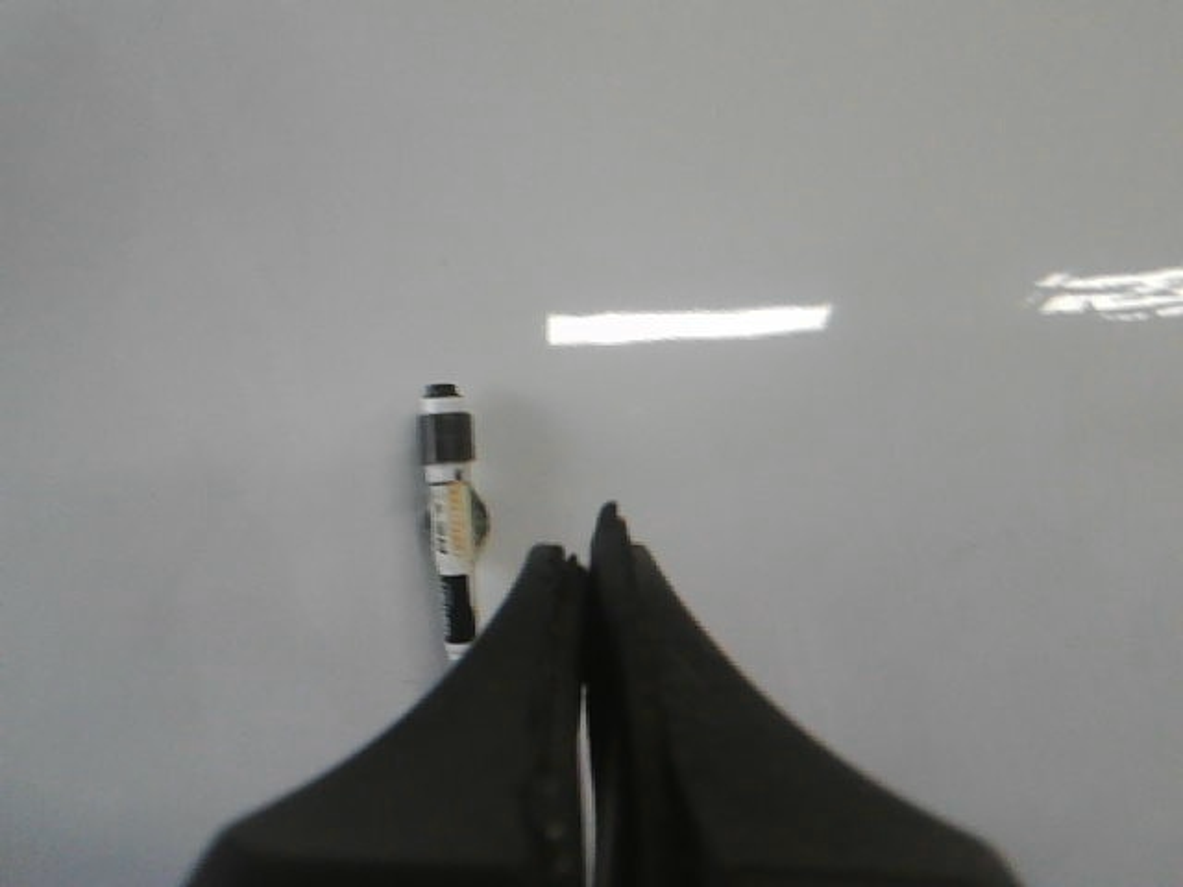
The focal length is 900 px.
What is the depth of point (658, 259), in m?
0.426
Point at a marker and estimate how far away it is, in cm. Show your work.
Pixel: (457, 518)
Edges: (429, 524), (484, 518)
Apparent span = sqrt((484 - 429)^2 + (524 - 518)^2) = 55 px
Real span: about 2.6 cm
Distance = focal length * real span / apparent span = 900 * 2.6 / 55 = 42.5 cm
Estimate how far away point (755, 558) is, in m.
0.427
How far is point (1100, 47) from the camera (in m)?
0.440
